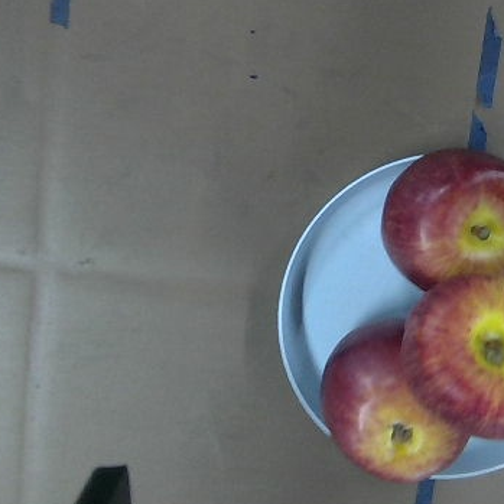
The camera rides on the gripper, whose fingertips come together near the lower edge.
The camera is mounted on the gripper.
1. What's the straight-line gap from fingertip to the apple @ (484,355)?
about 13.6 cm
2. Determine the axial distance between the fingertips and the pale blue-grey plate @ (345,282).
about 21.9 cm
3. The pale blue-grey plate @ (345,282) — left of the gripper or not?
no
